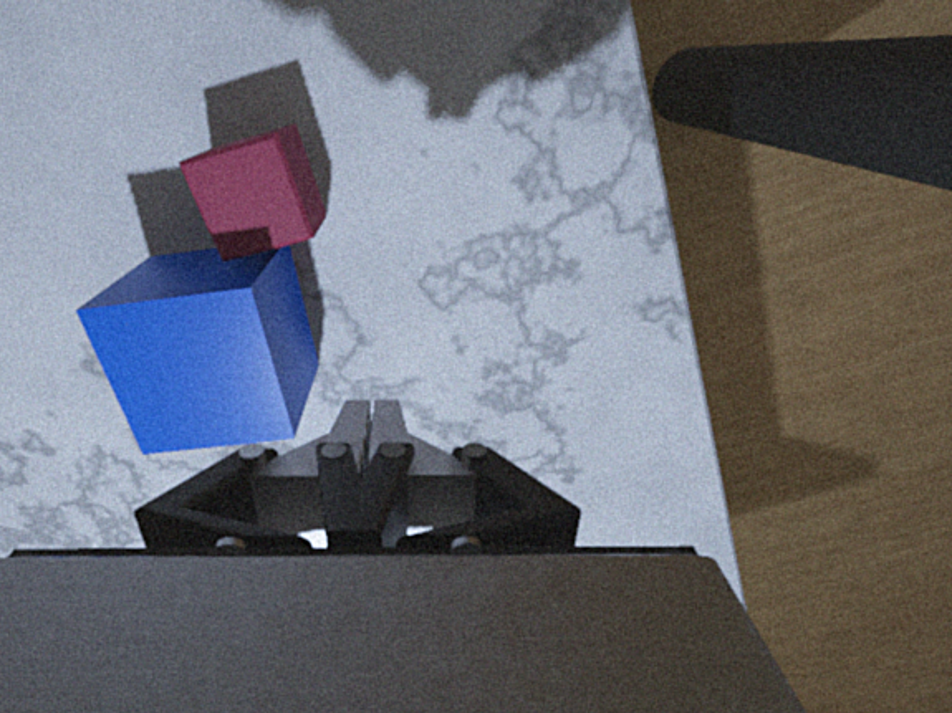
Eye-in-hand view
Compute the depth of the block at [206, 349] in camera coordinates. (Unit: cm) about 18.6 cm
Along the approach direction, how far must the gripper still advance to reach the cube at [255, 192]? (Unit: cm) about 8.4 cm
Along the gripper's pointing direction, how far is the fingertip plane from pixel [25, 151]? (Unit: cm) about 11.8 cm
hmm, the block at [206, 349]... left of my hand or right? left
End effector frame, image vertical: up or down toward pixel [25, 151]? up
